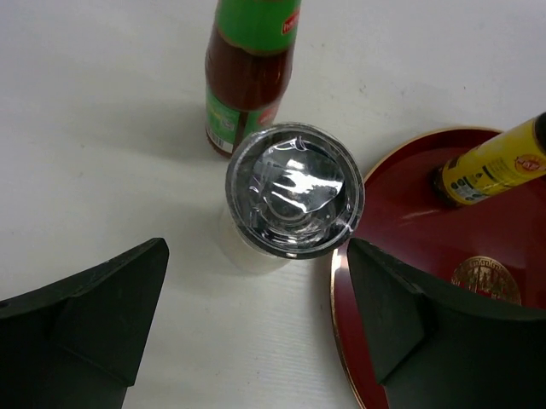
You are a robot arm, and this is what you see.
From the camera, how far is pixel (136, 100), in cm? It's 28.2 centimetres away.
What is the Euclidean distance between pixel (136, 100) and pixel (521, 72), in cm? Somewhere around 40.4 centimetres.
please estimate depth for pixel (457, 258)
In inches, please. About 11.5 inches.
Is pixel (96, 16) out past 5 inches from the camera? yes
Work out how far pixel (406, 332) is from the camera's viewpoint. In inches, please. The camera is 3.4 inches from pixel (406, 332).
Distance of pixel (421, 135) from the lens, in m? Its depth is about 0.289 metres.
